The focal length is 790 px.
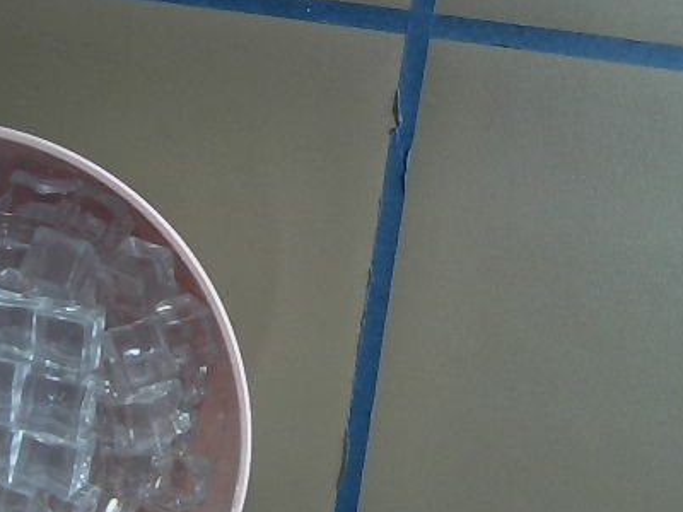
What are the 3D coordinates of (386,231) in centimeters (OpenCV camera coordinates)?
(2.0, -1.1, 34.8)

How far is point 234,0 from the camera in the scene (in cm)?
33.5

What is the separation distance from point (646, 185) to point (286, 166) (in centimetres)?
15.5

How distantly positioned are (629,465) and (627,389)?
0.112 ft

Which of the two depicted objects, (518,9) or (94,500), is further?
(518,9)

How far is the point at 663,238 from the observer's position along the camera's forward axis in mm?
351

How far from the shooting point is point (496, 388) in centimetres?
35.6

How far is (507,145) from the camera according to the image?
345mm

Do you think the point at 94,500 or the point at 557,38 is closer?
the point at 94,500

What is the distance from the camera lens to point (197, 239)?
1.134 feet

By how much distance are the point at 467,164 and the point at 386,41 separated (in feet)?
0.21

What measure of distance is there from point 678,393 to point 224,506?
0.21 meters

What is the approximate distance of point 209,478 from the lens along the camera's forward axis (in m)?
0.30

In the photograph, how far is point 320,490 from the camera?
1.176 feet

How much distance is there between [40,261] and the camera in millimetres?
292

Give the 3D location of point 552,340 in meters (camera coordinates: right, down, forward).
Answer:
(0.092, 0.037, 0.355)

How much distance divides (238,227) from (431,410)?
0.12m

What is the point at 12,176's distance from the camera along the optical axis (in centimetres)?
28.8

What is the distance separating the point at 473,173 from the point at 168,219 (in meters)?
0.14

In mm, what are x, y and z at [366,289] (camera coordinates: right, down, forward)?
(11, 15, 350)

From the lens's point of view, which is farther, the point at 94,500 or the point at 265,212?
the point at 265,212
